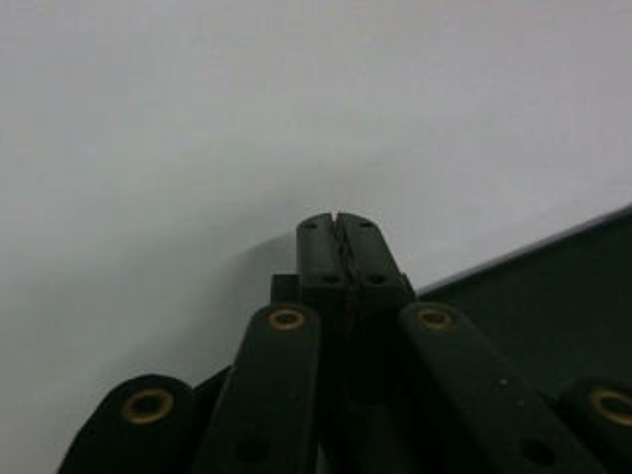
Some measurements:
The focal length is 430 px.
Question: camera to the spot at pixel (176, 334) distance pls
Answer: ~4.1 in.

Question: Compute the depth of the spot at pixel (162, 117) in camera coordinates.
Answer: ~5.3 in.

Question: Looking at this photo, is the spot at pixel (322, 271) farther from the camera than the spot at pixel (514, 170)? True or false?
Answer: False.

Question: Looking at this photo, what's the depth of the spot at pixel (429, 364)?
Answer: ~2.4 in.

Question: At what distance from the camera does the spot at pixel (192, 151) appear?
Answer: ~5.1 in.

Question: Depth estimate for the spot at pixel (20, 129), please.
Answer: ~5.0 in.

